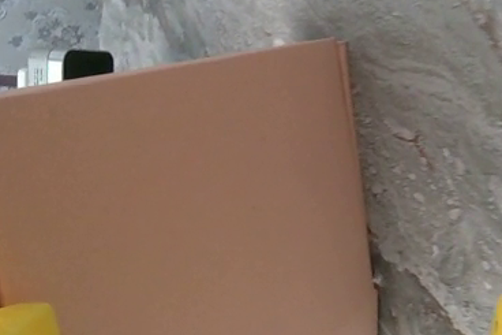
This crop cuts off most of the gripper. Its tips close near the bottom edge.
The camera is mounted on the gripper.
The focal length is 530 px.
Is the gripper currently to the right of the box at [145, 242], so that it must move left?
yes
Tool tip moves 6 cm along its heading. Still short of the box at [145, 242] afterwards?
no
